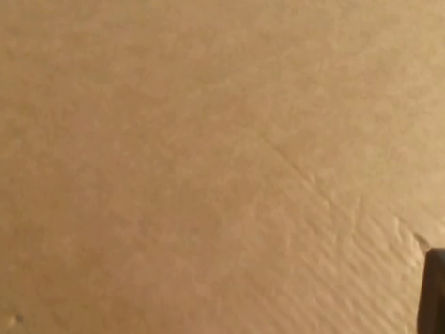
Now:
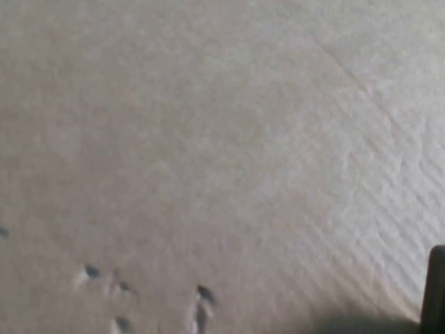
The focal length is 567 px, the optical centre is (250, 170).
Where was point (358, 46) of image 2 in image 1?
[303, 143]
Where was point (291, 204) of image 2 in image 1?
[242, 281]
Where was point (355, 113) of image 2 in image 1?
[298, 201]
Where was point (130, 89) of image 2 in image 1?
[114, 199]
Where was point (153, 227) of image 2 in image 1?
[131, 307]
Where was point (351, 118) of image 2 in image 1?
[295, 205]
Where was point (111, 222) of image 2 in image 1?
[98, 306]
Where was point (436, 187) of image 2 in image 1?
[366, 256]
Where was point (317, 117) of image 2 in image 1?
[266, 207]
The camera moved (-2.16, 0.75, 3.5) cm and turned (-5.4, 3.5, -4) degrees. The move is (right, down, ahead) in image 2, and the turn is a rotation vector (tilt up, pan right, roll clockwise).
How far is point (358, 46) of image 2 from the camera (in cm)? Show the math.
Match in image 1: (303, 143)
Lens distortion: small
Without the rotation = (303, 143) rotated by (5.4, -3.5, 4) degrees = (272, 92)
Shift in x = 272 - 358 = -86 px
Pixels from centre = 272 - 250 = 22 px
Depth = (focal length * move right - pixels from centre * move ahead) / shift = (567 * (-2.16) - 22 * 3.5) / (-86) = (-1224.72 - 77) / (-86) = -1301.72 / (-86) = 15.1 cm
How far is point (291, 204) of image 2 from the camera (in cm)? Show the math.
Match in image 1: (242, 281)
Lens distortion: small
Without the rotation = (242, 281) rotated by (5.4, -3.5, 4) degrees = (202, 225)
Shift in x = 202 - 291 = -89 px
Pixels from centre = 202 - 250 = -48 px
Depth = (focal length * move right - pixels from centre * move ahead) / shift = (567 * (-2.16) - (-48) * 3.5) / (-89) = (-1224.72 - (-168)) / (-89) = -1056.72 / (-89) = 11.9 cm
